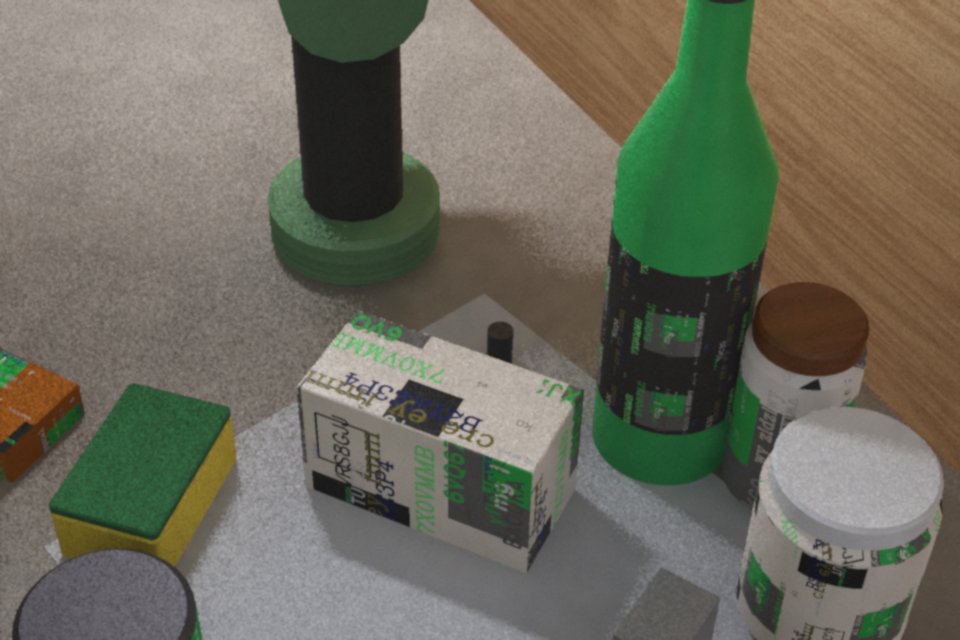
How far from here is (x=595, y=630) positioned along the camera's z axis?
773 mm

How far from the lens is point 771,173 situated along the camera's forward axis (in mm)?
727

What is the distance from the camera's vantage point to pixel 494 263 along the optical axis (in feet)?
3.188

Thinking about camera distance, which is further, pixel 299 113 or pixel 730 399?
pixel 299 113

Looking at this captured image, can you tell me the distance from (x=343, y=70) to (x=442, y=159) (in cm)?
18.8

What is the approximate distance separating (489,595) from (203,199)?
36.1cm

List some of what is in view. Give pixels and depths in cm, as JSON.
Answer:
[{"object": "cap", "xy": [500, 341], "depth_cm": 88.7}, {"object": "jar", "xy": [840, 529], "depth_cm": 68.6}]

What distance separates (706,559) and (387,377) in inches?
7.43

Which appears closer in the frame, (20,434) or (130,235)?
(20,434)

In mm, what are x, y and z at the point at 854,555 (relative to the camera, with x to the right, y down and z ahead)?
(166, 104, 694)

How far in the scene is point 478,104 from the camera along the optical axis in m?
1.093

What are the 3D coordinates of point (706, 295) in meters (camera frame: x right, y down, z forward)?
(0.108, -0.012, 0.748)

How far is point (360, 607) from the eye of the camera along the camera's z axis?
781mm

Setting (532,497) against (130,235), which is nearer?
(532,497)

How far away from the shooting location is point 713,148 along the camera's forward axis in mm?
703

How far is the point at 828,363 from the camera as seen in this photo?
0.745m

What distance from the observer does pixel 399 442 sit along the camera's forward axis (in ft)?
2.544

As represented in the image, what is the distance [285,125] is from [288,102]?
27mm
